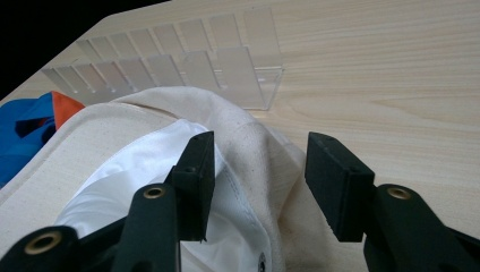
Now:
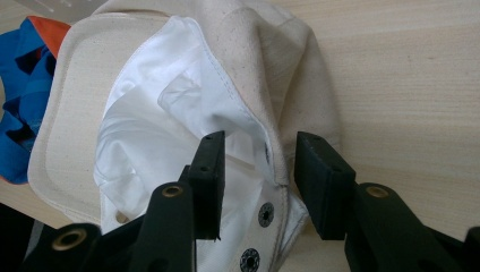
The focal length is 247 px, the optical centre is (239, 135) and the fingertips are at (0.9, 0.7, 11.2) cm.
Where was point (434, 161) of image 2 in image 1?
out of view
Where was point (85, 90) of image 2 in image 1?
[70, 164]
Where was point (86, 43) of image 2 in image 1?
[93, 123]
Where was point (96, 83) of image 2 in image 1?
[85, 160]
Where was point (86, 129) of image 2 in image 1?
[49, 205]
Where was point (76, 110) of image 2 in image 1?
[49, 182]
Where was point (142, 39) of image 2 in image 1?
[146, 131]
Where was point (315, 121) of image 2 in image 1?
[306, 245]
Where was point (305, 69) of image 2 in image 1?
[298, 190]
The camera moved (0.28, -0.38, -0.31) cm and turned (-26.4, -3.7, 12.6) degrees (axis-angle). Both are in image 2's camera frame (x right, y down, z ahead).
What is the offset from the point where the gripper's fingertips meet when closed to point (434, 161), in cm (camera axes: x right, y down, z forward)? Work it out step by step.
In image 1: out of view, so can't triangulate
Depth by eye ≈ 12.8 cm
Right of the camera = (x - centre x) * depth / focal length = (434 - 239) * 12.8 / 247 = 10.1 cm
Down from the camera = (y - centre y) * depth / focal length = (161 - 135) * 12.8 / 247 = 1.3 cm
From the fingertips = (right, down, depth) - fingertips = (10.1, 1.3, 12.8) - (0.9, 0.7, 11.2) = (9.2, 0.6, 1.6) cm
Between the fingers? no
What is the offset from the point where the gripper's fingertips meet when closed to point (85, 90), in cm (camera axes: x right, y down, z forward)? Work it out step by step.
In image 1: (70, 164)
Lens distortion: small
Corrected for the turn = (70, 164) rotated by (26.4, 3.7, -12.6) degrees = (87, 84)
Shift in y = 84 - 90 = -6 px, too small to triangulate
Depth by eye ≈ 22.4 cm
Right of the camera ≈ -14.1 cm
Down from the camera ≈ -4.2 cm
From the fingertips = (right, down, depth) - fingertips = (-14.1, -4.2, 22.4) - (0.9, 0.7, 11.2) = (-15.0, -4.9, 11.2) cm
Between the fingers? no
